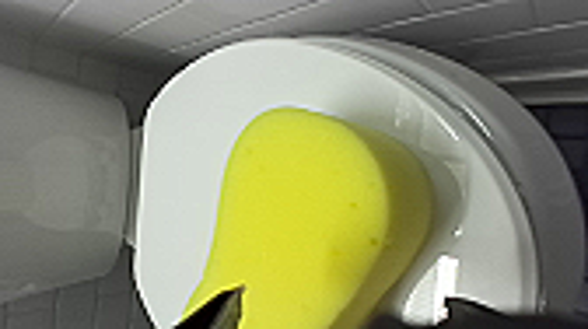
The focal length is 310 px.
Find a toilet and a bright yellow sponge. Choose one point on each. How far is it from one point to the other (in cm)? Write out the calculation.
Toilet: pixel (502, 257), depth ≈ 15.5 cm
Bright yellow sponge: pixel (323, 218), depth ≈ 15.9 cm
Offset across the image ≈ 9.3 cm
Depth offset = 15.9 − 15.5 = 0.4 cm
Total distance = √(offset across the image² + depth offset²) = √(9.3² + 0.4²) = 9.3 cm
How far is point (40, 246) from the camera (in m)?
0.450
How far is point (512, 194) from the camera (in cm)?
15.6
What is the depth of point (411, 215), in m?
0.158
